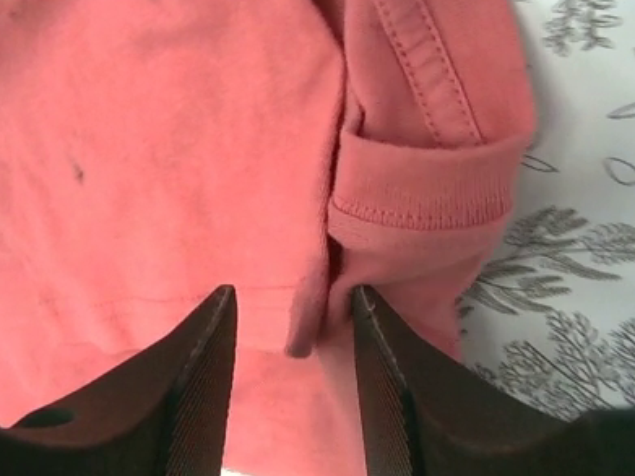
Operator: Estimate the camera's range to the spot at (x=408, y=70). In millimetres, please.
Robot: 143
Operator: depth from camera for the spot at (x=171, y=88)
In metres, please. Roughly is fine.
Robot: 0.19
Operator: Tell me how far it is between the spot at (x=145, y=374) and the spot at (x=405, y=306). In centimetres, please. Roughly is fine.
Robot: 8
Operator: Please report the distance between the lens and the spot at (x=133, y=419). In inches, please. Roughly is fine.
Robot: 3
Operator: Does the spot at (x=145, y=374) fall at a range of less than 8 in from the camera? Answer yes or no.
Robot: Yes
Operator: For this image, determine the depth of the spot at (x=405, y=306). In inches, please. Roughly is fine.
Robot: 6
